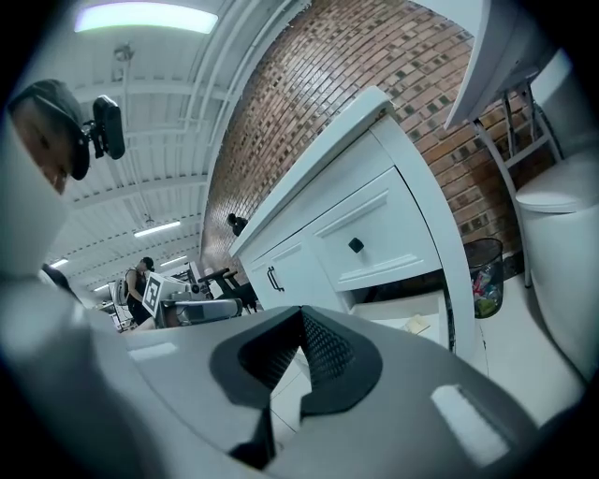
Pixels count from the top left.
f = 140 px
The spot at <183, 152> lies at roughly 180.9 cm from the camera.
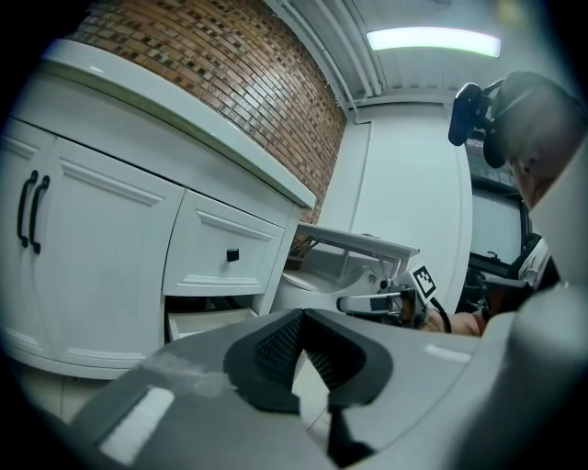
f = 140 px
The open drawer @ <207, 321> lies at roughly 32.9 cm from the camera.
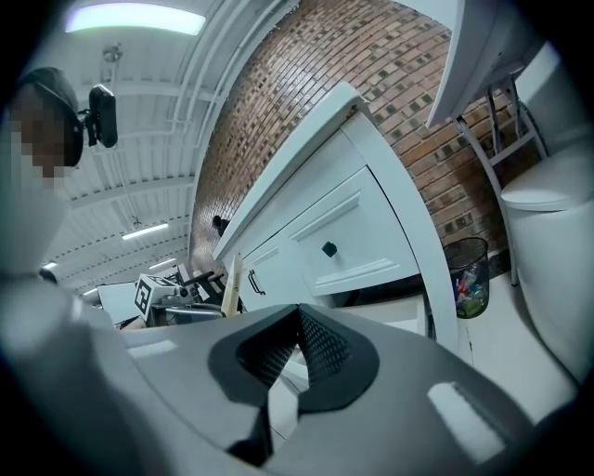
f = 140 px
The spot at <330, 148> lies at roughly 24.6 cm from the camera.
